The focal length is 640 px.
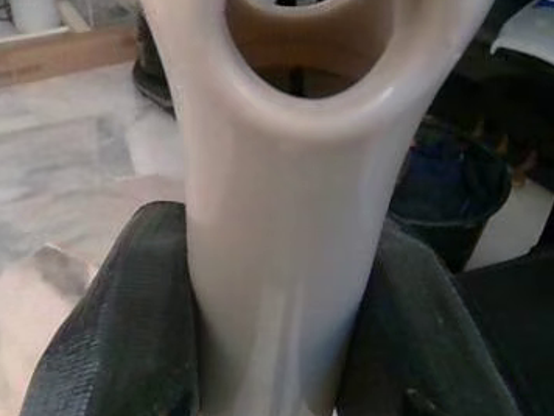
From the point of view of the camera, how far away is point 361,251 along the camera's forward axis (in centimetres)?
6.8

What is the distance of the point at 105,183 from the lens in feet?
4.401

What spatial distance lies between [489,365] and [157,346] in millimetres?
33

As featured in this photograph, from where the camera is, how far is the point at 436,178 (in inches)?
38.90

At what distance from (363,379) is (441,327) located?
0.013 m

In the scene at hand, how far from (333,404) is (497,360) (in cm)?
3.0

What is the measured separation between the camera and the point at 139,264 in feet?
0.241

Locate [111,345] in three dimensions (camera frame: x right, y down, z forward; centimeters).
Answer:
(-1.6, 1.4, 6.2)

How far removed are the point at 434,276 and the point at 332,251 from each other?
0.019 m

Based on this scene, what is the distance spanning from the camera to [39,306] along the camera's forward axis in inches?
42.23

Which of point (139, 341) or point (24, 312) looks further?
point (24, 312)

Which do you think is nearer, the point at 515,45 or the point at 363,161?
the point at 363,161

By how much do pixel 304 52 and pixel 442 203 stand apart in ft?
3.023

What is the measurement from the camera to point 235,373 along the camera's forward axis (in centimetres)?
7.7

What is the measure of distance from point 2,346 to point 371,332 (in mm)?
1056

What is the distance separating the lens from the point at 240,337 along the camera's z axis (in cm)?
7.2

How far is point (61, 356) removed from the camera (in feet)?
0.206

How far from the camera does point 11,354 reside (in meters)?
0.993

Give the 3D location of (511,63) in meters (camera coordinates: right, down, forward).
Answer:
(0.330, -0.207, 0.925)

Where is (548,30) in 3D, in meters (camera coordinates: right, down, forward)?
(0.380, -0.251, 0.922)

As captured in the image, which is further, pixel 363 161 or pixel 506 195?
pixel 506 195
